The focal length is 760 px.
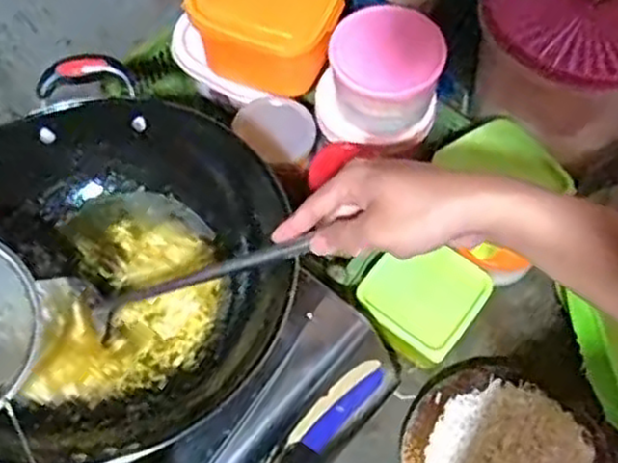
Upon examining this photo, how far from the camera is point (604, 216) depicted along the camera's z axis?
44.2cm

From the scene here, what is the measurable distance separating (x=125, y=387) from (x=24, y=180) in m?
0.206

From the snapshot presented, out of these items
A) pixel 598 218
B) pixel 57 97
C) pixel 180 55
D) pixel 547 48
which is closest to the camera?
pixel 598 218

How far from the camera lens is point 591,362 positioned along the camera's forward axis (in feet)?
2.169

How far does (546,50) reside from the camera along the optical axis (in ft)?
2.370

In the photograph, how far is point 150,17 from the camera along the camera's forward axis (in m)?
0.867

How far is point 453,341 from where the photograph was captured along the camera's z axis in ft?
2.397

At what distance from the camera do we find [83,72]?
2.144ft

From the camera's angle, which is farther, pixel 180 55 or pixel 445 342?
pixel 180 55

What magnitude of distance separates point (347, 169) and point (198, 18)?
349 millimetres

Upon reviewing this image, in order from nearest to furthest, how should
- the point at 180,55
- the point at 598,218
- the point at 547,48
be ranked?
the point at 598,218 < the point at 547,48 < the point at 180,55

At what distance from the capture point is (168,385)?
0.611 meters

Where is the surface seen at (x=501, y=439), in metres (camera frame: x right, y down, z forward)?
(0.177, 0.191, 0.690)

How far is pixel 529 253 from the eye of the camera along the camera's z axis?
18.32 inches

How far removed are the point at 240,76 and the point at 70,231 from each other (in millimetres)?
253

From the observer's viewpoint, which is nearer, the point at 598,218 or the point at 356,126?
the point at 598,218

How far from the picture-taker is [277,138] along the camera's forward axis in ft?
2.573

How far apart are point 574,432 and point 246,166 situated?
0.388 metres

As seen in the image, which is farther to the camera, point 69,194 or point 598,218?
point 69,194

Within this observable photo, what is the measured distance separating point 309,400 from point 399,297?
0.144 metres

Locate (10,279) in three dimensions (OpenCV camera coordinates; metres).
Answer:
(-0.224, 0.036, 0.569)

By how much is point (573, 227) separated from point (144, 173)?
1.265 ft

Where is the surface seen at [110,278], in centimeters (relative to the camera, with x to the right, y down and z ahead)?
(-17.4, 4.1, 66.4)
